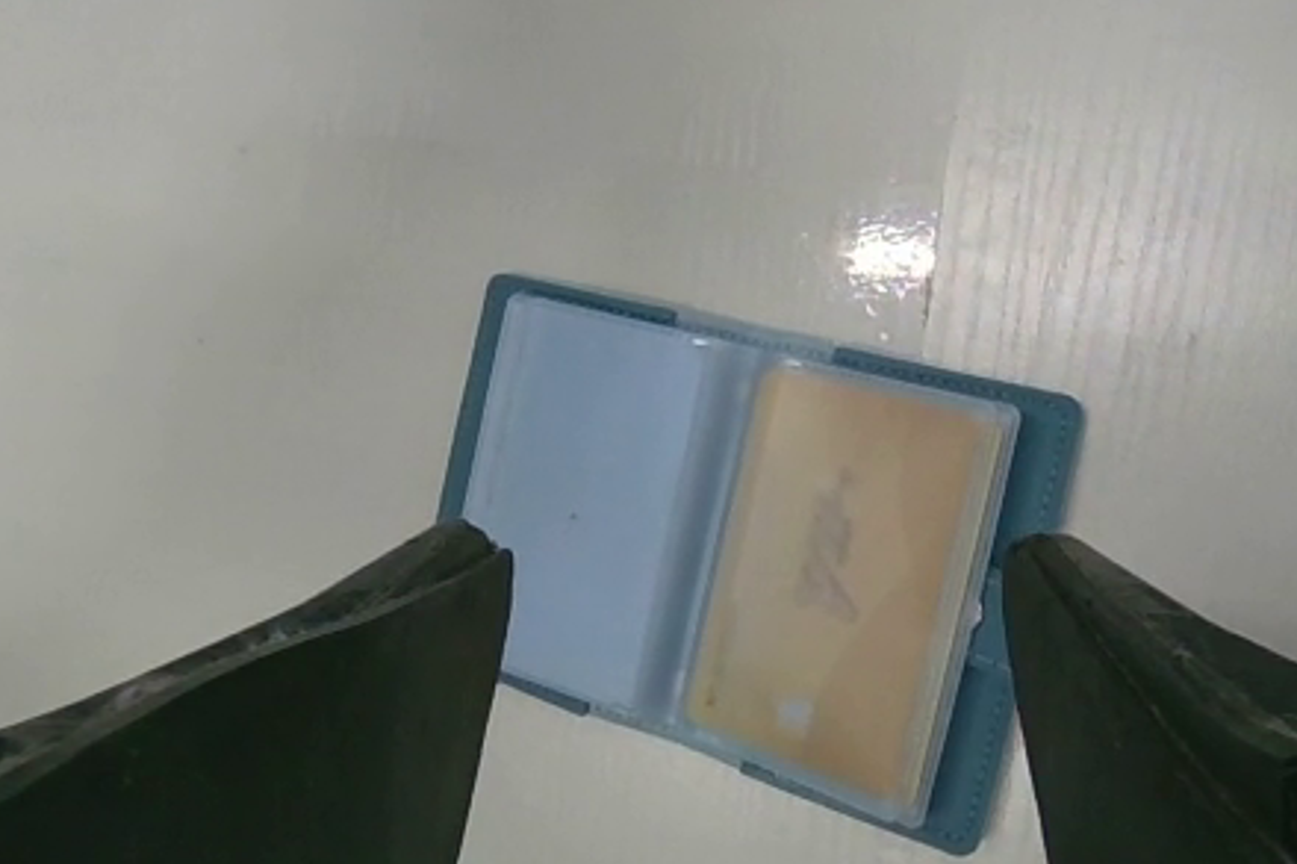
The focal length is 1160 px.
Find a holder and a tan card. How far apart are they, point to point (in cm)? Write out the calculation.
Holder: at (588, 496), depth ≈ 29.4 cm
Tan card: at (853, 567), depth ≈ 26.4 cm
Offset in the image plane ≈ 6.7 cm
Depth offset = 29.4 − 26.4 = 3.0 cm
Total distance = √(offset in the image plane² + depth offset²) = √(6.7² + 3.0²) = 7.3 cm
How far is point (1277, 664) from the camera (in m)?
0.096
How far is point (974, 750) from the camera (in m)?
0.253
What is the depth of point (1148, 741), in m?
0.096
